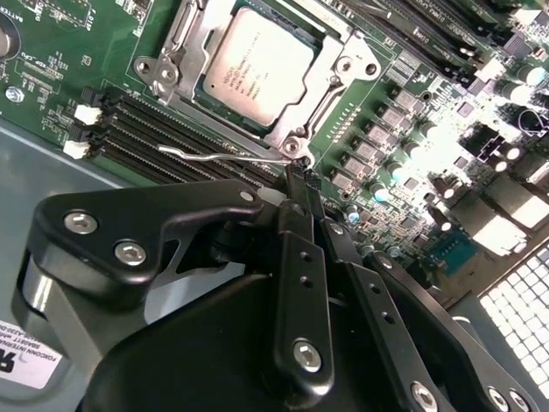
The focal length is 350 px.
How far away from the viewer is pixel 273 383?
0.199ft

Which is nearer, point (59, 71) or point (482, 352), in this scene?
point (482, 352)

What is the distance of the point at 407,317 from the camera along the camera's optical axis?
0.100 meters

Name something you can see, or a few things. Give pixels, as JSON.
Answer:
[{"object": "wire lever", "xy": [225, 157]}]

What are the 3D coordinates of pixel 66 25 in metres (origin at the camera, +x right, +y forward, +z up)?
(-0.096, 0.158, 0.084)

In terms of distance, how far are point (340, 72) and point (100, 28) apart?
113mm

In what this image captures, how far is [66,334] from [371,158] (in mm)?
162

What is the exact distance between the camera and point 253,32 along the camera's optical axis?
15.2 cm

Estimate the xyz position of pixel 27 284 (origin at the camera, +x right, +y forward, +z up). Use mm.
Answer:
(-53, 73, -17)

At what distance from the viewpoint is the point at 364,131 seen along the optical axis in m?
0.179

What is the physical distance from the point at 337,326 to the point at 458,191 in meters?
0.150

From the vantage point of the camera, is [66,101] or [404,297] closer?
[404,297]

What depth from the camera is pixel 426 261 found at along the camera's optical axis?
8.79 inches

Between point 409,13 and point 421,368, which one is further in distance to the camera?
point 409,13

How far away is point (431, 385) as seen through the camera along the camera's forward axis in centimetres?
6.8

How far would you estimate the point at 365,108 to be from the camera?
17.6 cm

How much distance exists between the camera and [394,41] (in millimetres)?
160

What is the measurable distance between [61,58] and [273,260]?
15.2 cm
